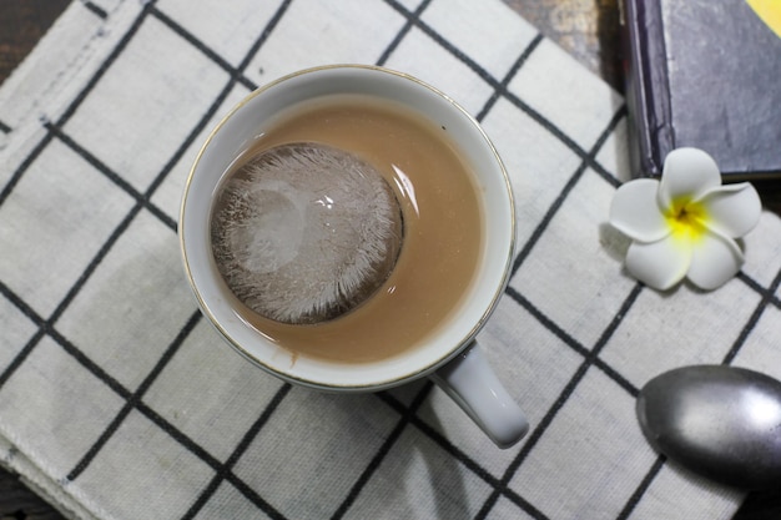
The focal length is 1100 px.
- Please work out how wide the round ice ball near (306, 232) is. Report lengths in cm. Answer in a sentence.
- The round ice ball near (306, 232) has a width of 5.0 centimetres.
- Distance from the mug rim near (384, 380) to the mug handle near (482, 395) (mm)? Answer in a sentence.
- A straight line from the mug handle near (482, 395) to the mug rim near (384, 380) would be 26 millimetres long.
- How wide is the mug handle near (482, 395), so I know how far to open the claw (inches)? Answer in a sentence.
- To grasp the mug handle near (482, 395), the gripper must open about 0.5 inches.
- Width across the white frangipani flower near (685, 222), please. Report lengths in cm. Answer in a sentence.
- The white frangipani flower near (685, 222) has a width of 4.4 centimetres.
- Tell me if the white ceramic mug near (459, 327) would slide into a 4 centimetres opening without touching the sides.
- no
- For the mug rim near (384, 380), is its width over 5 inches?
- no
